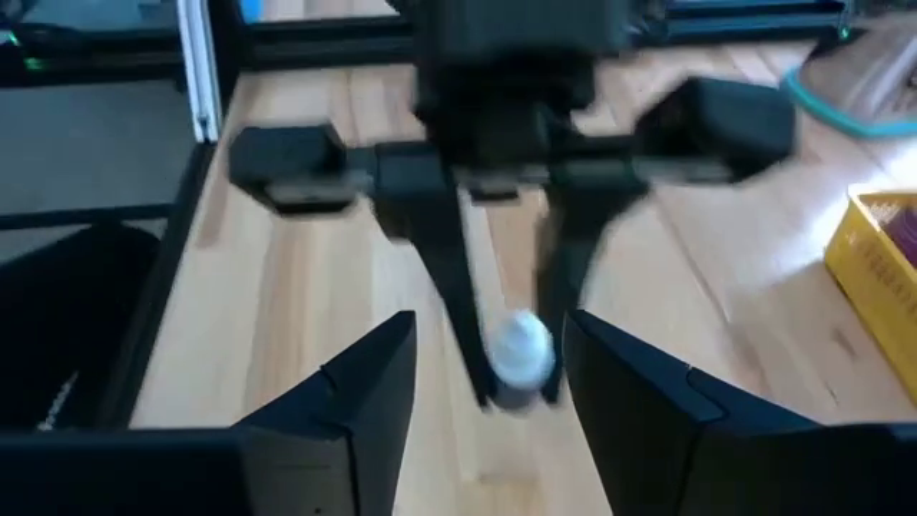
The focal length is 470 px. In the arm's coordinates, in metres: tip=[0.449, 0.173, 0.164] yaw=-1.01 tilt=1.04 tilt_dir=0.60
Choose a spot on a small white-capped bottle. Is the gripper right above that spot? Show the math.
Small white-capped bottle: pixel (520, 346)
Spot straight below the gripper: (496, 500)
Error right in the image ~ 0.007 m
Error up in the image ~ 0.012 m
Image right, in the arm's axes = (cos(yaw), sin(yaw)) = (cos(-1.01), sin(-1.01)) = (0.532, -0.847)
Image up, in the arm's axes = (-sin(yaw), cos(yaw)) = (0.847, 0.532)
Move = error right * image right + error up * image up = 0.007 * (0.532, -0.847) + 0.012 * (0.847, 0.532) = (0.014, 0.000) m
Target = tip + move = (0.449, 0.173) + (0.014, 0.000) = (0.463, 0.173) m
Distance to move = sqrt(0.014**2 + 0.000**2) = 0.014 m
Lined up (within 0.02 m)? 0.014 < 0.02, so yes
